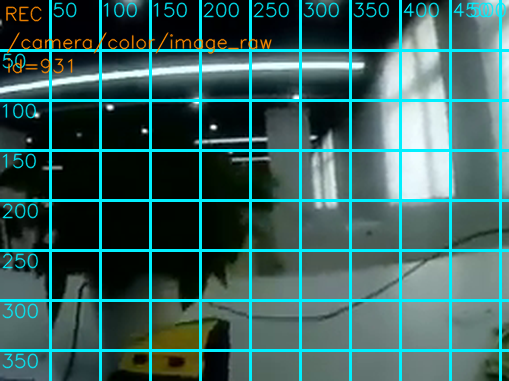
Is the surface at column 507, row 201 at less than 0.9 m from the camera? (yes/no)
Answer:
no
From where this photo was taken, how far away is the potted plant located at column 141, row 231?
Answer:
0.37 m
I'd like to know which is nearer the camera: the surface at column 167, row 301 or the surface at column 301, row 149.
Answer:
the surface at column 167, row 301
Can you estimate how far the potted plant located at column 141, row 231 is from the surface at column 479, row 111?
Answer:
2.53 m
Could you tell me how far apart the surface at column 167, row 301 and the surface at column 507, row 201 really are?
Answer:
2.23 m
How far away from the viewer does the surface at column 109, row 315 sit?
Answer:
0.41 m
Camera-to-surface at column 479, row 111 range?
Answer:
2.21 m
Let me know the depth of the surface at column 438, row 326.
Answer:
0.49 m
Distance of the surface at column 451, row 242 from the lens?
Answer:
2.66 m
